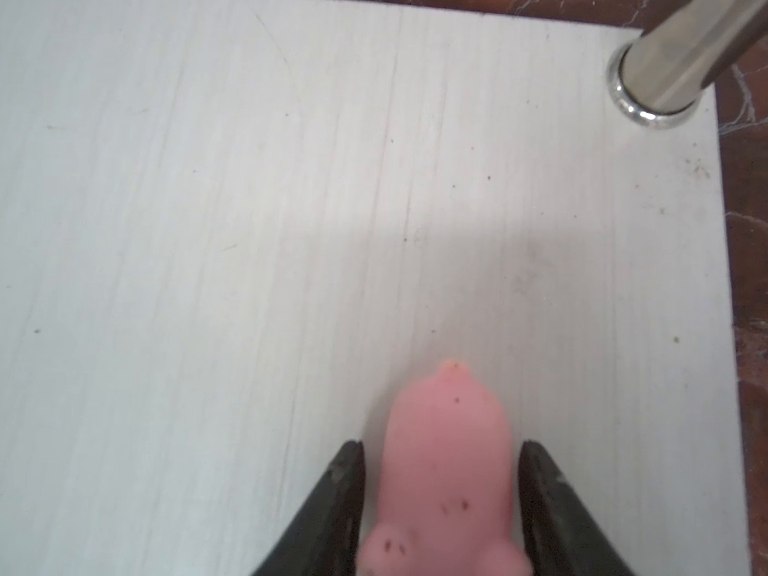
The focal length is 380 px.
how far the small pink plastic pig from gripper fingers
No need to be exact. Say it as you would aloud.
two centimetres

